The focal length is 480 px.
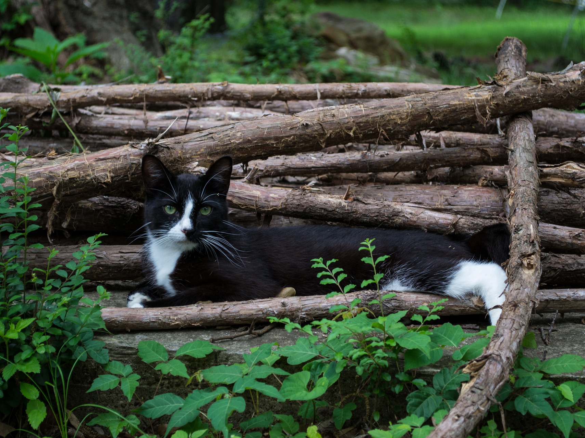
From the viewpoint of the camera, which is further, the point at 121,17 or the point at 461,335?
the point at 121,17

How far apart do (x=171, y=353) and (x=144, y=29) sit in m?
7.32

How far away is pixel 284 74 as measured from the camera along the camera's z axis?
26.5 ft

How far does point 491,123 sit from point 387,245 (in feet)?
5.85

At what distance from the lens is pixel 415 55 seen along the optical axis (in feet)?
37.7

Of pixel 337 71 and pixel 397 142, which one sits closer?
pixel 397 142

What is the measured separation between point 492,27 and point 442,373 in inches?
540

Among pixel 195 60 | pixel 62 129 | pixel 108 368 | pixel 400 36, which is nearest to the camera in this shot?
pixel 108 368

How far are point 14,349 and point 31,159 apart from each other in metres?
1.40

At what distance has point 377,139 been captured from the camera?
3.57 m

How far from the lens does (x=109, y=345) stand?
8.68 feet

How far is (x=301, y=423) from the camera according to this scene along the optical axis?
2.44 meters

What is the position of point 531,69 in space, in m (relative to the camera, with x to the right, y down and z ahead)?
(4.29, -2.69, 8.61)

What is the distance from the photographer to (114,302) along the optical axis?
132 inches

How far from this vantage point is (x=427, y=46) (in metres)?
12.8

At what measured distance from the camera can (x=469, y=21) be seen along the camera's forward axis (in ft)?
53.3

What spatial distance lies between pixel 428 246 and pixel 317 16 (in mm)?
10898

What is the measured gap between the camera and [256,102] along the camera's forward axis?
5.03m

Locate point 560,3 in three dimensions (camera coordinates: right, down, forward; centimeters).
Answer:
(689, -554, 1231)

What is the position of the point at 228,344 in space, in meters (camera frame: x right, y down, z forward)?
(-0.35, 0.69, 2.65)

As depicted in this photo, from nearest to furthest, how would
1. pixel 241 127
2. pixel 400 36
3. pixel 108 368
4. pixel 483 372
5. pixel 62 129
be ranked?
pixel 483 372
pixel 108 368
pixel 241 127
pixel 62 129
pixel 400 36

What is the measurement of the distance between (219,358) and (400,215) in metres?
1.65
